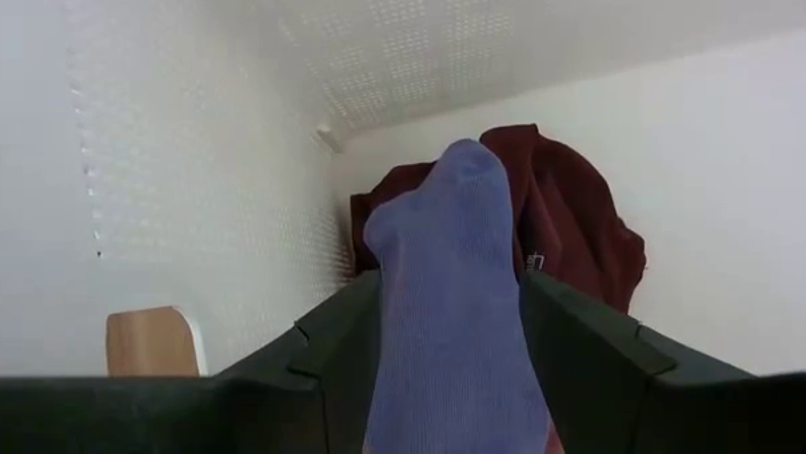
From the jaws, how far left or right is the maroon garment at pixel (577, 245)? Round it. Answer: Right by 8cm.
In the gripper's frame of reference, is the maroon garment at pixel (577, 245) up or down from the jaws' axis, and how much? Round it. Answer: Down by 3cm.
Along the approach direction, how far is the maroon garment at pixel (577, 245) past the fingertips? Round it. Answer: 11cm.
